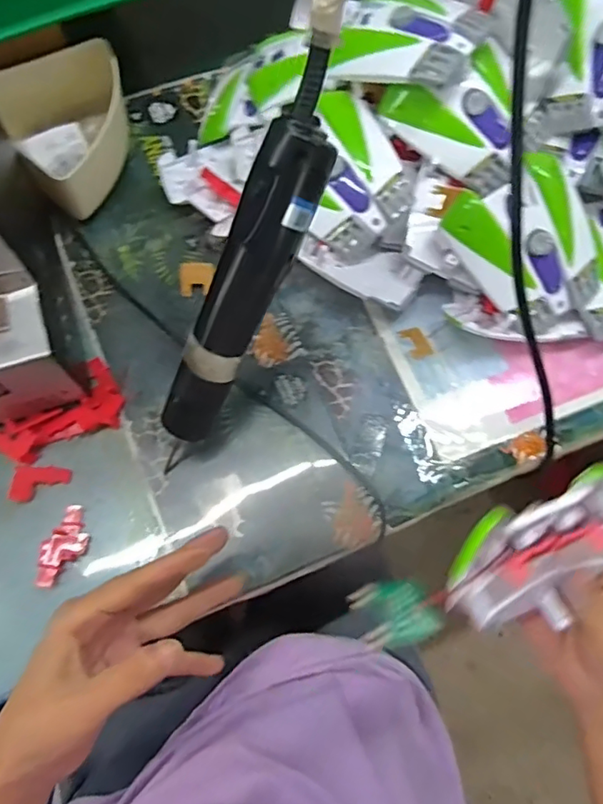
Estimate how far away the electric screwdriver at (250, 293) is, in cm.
33.5
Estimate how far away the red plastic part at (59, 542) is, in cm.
37.8
